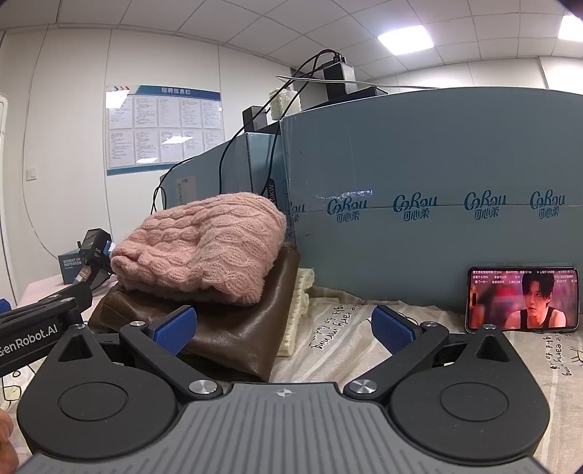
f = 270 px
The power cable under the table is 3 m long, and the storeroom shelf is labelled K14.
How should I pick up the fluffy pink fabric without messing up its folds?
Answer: Support it from underneath on both sides and lift it slowly so the folds stay together.
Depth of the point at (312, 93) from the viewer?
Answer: 3.44 m
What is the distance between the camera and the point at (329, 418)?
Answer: 0.05 m
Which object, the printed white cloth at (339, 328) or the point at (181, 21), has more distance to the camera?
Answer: The point at (181, 21)
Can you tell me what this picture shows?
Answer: A black gripper with blue pads faces a cloth-covered table holding folded fabrics and a lit screen, with a grey-blue panel behind it and papers posted on a white wall.
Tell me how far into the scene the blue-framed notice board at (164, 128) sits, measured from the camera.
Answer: 2.05 m
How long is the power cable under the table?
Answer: The power cable under the table is 3 m long.
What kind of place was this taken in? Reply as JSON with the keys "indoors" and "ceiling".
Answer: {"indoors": true, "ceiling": "white tiles with light panels"}
